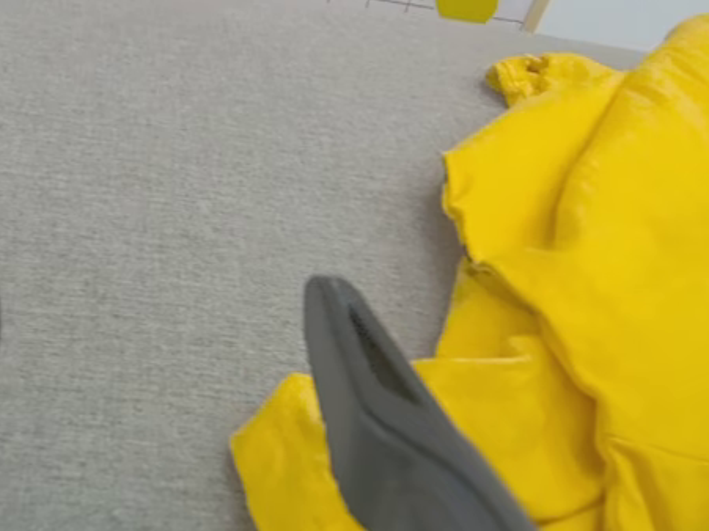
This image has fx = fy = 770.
> Give me the depth of the spot at 80,33. In inches, please. Reply in plain English.
The spot at 80,33 sits 13.1 inches from the camera.
> Distance of the spot at 486,294 from the lens? In inches, please. Reply in plain English.
The camera sees the spot at 486,294 at a depth of 9.2 inches.
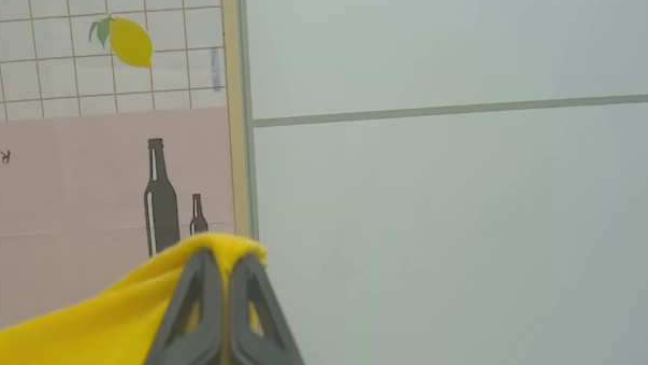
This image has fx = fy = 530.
> Give me the depth of the spot at 474,262. In inches, please. Reply in plain English.
The spot at 474,262 sits 37.6 inches from the camera.
> Distance of the spot at 275,135 from the lens? In inches, please. Reply in plain English.
The camera sees the spot at 275,135 at a depth of 32.0 inches.
